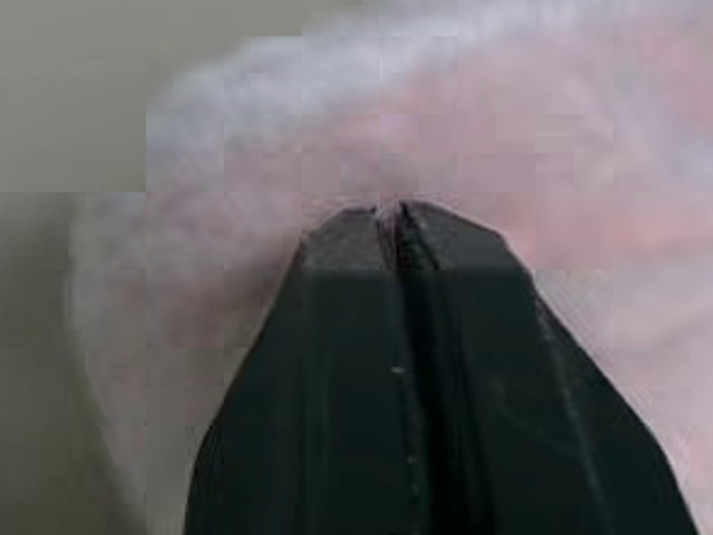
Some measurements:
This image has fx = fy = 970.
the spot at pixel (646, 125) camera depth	0.12 metres
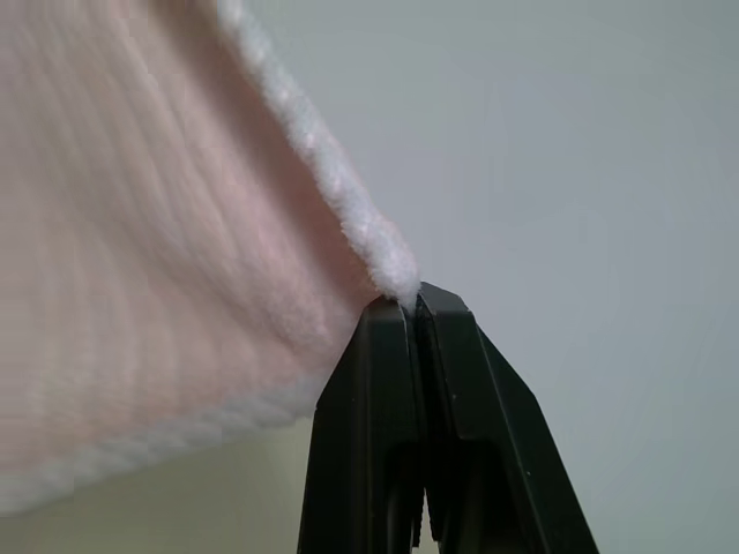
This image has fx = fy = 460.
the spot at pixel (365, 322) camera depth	0.08 metres
